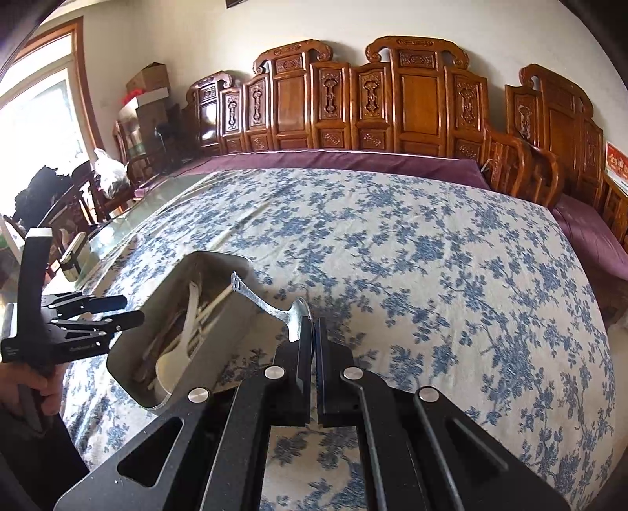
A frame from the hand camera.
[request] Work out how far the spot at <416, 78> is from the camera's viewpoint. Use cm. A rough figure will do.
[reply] 82 centimeters.
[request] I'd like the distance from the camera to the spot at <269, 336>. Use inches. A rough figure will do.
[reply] 10 inches.
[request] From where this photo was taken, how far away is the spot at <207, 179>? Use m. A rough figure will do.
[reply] 0.73 meters.
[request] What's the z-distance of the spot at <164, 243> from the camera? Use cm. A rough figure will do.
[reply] 46 centimeters.
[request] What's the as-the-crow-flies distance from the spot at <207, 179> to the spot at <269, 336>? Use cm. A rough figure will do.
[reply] 68 centimeters.
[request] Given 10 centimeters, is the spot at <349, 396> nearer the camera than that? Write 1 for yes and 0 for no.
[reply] 1
